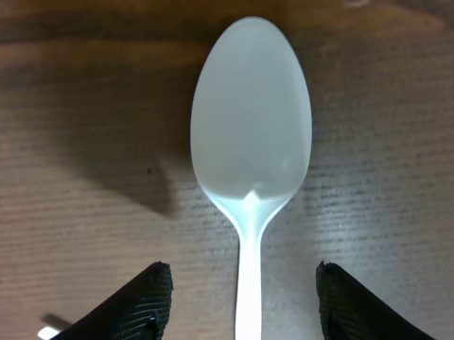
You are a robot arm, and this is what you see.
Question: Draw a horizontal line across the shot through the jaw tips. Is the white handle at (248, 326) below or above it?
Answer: below

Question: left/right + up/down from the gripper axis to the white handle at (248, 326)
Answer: 4 mm to the right, 56 mm down

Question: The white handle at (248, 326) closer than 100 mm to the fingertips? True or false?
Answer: true

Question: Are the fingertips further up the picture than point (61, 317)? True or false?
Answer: true

